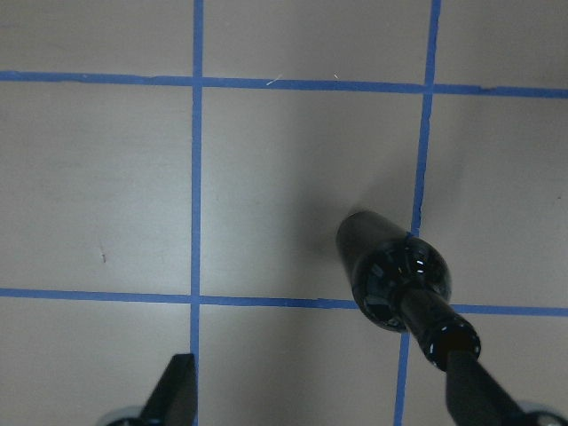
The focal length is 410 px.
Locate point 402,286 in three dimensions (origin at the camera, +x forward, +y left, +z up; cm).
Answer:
(27.3, -7.6, -4.9)

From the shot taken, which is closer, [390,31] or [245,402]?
[390,31]

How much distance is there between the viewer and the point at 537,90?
0.427 meters

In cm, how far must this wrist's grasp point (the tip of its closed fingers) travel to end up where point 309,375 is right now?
34.8

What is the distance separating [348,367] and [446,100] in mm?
318

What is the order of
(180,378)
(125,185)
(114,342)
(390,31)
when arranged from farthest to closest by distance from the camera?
(114,342) → (125,185) → (390,31) → (180,378)

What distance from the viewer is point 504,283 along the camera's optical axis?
1.512 feet

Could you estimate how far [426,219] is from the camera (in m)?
0.450

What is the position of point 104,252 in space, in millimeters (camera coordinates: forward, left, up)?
(461, 206, -45)

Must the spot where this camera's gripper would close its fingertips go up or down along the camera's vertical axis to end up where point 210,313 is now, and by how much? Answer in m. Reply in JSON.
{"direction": "down", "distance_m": 0.058}

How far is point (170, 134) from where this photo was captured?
439 mm

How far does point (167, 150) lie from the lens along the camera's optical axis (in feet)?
1.450

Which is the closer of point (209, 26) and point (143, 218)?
point (209, 26)

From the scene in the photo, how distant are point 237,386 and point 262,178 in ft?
0.812

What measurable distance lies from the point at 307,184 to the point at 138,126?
0.628 feet

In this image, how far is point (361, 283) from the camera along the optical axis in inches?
11.82

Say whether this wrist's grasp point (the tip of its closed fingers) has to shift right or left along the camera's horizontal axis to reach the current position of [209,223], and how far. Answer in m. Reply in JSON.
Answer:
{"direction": "left", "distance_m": 0.099}

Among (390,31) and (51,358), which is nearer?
(390,31)

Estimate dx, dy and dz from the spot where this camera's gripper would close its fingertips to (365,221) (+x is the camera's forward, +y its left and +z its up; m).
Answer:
(0.244, -0.064, 0.049)

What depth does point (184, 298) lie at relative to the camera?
46.8 centimetres

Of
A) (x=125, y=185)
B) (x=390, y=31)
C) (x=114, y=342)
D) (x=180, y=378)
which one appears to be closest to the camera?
(x=180, y=378)

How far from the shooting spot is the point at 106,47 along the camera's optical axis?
16.76 inches

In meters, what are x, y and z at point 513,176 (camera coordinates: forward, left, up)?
(0.442, -0.243, 0.039)

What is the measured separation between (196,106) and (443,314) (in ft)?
1.066

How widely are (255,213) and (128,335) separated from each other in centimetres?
20.7

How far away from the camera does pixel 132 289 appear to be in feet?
1.533

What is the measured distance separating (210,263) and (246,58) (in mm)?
224
